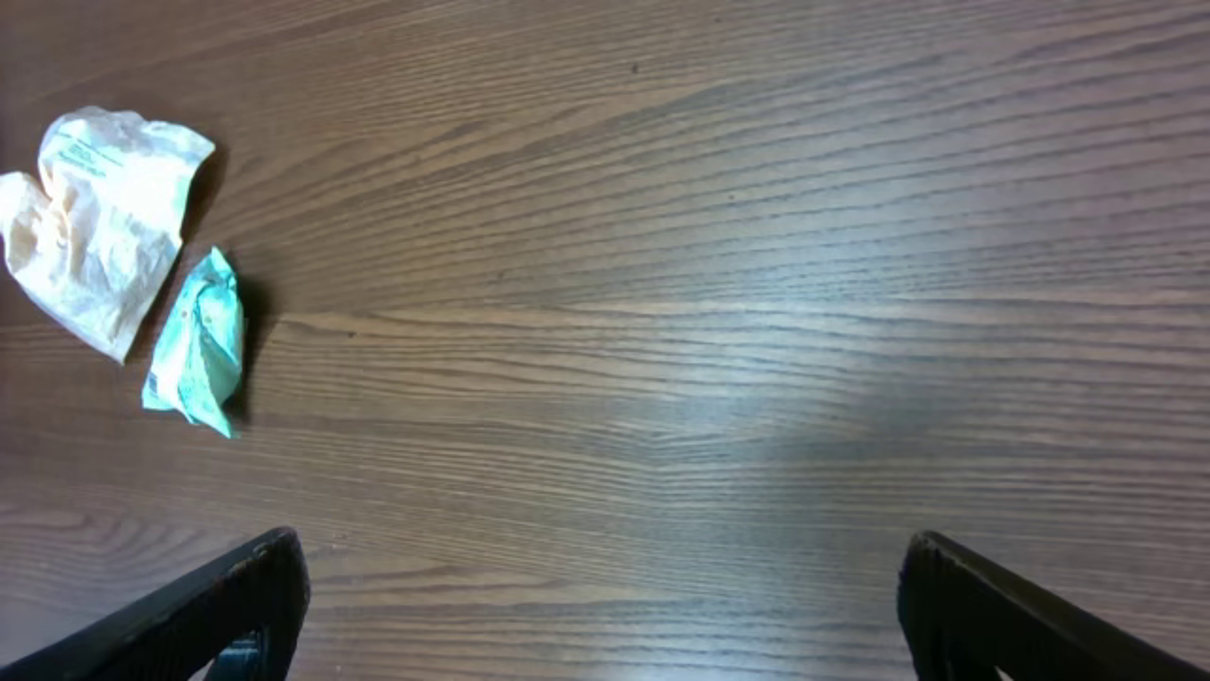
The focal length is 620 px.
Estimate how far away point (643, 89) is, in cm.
35.4
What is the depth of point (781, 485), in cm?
32.2
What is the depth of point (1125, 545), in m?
0.27
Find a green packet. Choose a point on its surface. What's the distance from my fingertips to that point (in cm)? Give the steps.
Where the fingertips would meet: pixel (598, 563), depth ≈ 9.5 cm
Green packet: pixel (195, 371), depth ≈ 41.7 cm
Ahead = object depth - fingertip depth = 41.7 - 9.5 = 32.2 cm
Right of the fingertips ≈ -27.7 cm
Down from the fingertips ≈ -1.1 cm
Distance = √(ahead² + right² + down²) = √(32.2² + (-27.7)² + (-1.1)²) = 42.5 cm
